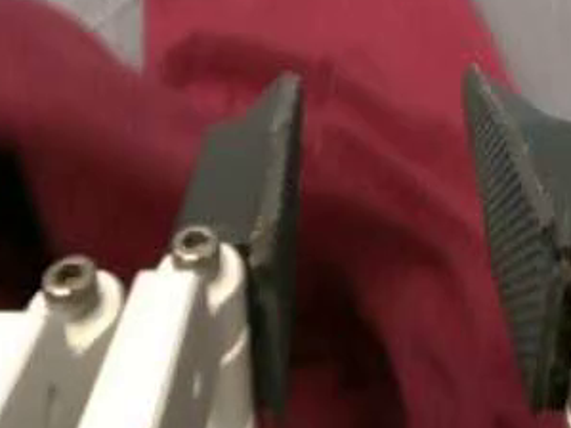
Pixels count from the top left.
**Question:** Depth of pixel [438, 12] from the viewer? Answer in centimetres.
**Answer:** Somewhere near 36.6cm.

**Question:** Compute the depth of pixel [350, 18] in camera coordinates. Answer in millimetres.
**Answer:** I'd say 361mm.

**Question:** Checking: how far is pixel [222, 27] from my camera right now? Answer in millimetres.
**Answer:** It's about 347mm away.

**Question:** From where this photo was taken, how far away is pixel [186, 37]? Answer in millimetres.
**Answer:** Its depth is about 340mm.

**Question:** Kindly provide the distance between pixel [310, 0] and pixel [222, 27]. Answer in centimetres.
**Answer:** Around 5.5cm, point to point.

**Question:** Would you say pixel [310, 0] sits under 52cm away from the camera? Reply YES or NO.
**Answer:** YES.

